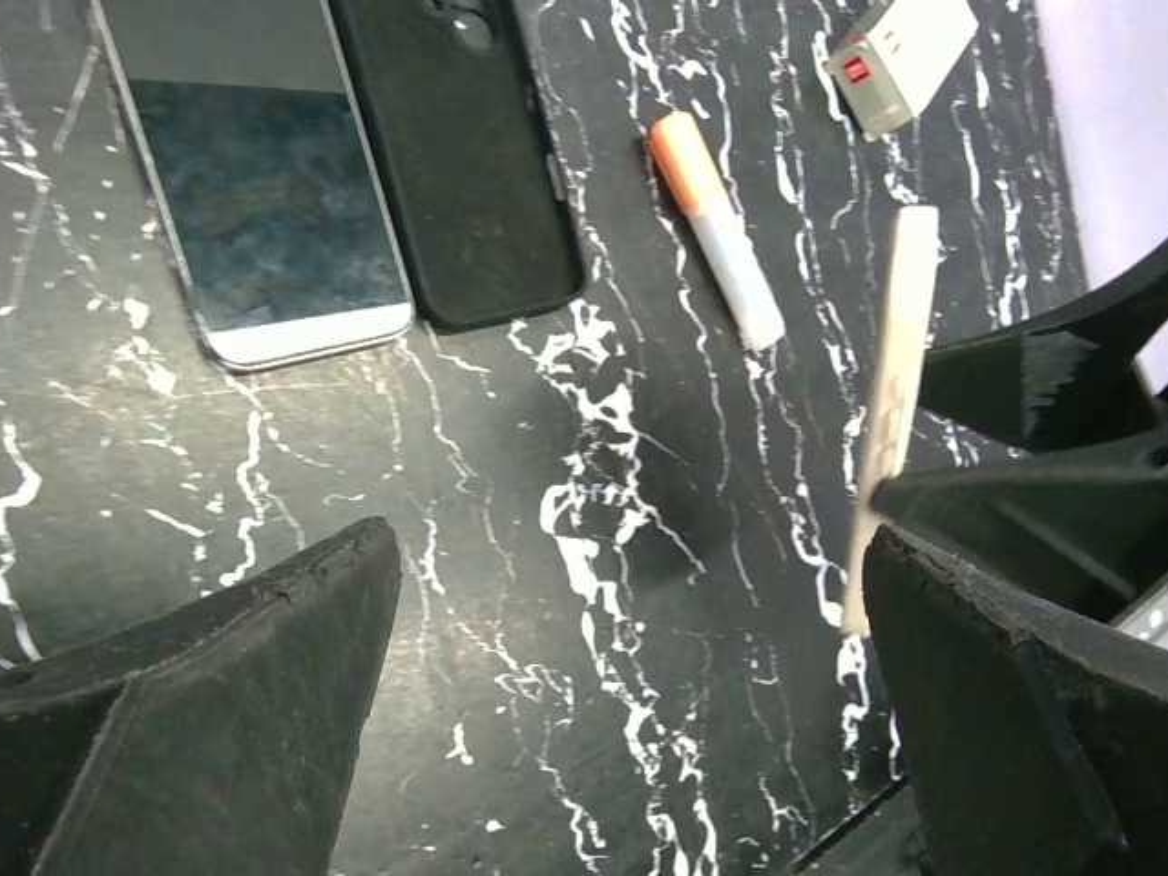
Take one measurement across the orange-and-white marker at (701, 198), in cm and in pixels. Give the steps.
Actual span ≈ 11.8 cm
Edges: (663, 117), (770, 345)
Span in the image = √((770 - 663)² + (345 - 117)²) = 252 px
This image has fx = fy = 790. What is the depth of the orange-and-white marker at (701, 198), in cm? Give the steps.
Depth = focal length × actual span / span in the image = 790 × 11.8 / 252 = 37.0 cm
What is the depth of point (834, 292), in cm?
44.3
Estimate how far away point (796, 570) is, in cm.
40.7
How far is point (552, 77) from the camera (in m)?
0.341
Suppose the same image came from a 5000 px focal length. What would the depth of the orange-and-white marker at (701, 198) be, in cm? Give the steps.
Depth = focal length × actual span / span in the image = 5000 × 11.8 / 252 = 234.1 cm
